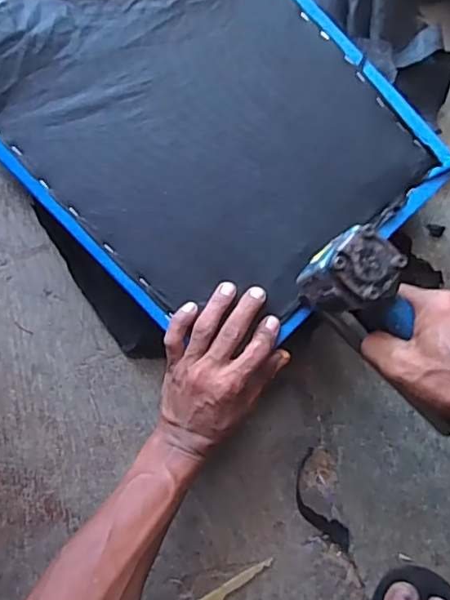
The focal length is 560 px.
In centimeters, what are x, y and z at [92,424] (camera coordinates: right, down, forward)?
(-13.5, 12.7, 56.3)

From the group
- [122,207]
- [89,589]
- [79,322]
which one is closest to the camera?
[89,589]

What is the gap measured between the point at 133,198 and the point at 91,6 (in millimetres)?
177

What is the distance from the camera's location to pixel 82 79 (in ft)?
1.689

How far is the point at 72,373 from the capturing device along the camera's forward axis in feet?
1.860

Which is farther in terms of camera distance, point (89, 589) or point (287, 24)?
point (287, 24)

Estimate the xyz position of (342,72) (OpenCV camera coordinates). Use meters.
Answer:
(0.109, -0.211, 0.543)

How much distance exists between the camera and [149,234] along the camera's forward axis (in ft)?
1.704

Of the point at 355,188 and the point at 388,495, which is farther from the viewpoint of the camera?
the point at 388,495

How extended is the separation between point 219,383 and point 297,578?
24.5cm

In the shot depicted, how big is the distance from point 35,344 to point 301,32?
0.396 m

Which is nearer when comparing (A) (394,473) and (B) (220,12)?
(B) (220,12)

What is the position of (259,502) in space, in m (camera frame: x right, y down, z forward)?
(0.035, 0.209, 0.574)

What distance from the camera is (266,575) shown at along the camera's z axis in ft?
1.856

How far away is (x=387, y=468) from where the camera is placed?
0.596 m

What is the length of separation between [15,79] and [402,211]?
1.221 feet

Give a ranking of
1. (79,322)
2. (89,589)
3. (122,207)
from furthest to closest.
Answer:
(79,322) → (122,207) → (89,589)

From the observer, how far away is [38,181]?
1.668 ft

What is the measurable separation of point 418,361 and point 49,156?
359 mm

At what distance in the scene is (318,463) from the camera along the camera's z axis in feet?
1.935

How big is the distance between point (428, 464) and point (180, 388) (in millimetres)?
291

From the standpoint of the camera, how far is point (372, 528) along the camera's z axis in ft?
1.923

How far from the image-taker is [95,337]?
1.879ft
